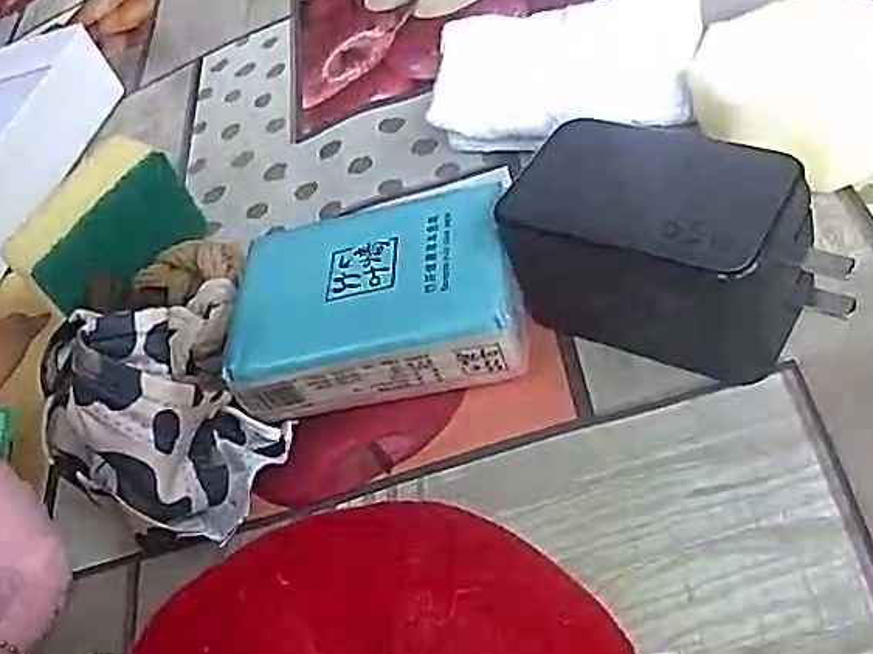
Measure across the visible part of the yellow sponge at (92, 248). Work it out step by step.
True size ≈ 5.8 cm
Edge pixels: (48, 296), (170, 164)
Size in the image = √((170 - 48)² + (296 - 164)²) = 180 px
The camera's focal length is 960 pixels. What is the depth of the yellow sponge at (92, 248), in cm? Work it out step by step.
Depth = focal length × true size / size in the image = 960 × 5.8 / 180 = 30.9 cm
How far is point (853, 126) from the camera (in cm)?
21.3
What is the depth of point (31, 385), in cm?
31.6
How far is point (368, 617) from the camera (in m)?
0.104
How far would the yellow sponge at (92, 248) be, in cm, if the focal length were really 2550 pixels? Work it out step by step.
Depth = focal length × true size / size in the image = 2550 × 5.8 / 180 = 82.2 cm
